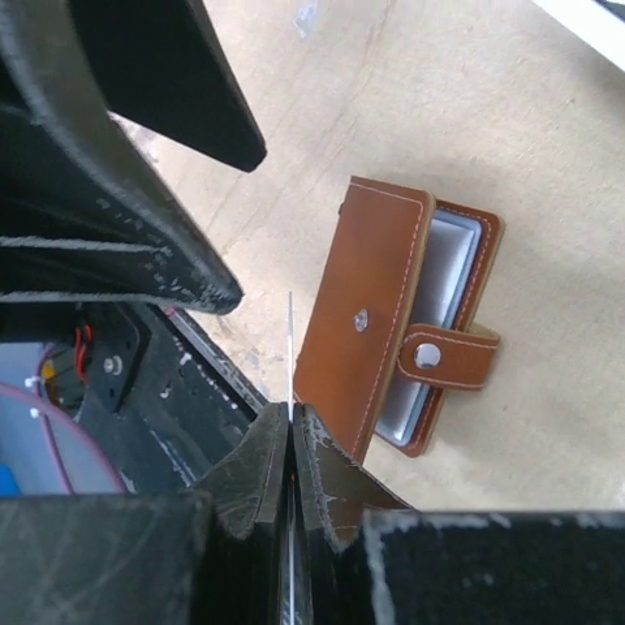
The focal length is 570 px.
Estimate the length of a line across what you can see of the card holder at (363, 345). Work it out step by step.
Actual size ≈ 7.6 cm
Edges: (316, 304), (494, 354)
Size in the image = √((494 − 316)² + (354 − 304)²) = 185 px
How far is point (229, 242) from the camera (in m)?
0.326
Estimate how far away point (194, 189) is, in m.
0.350
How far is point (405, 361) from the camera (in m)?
0.198
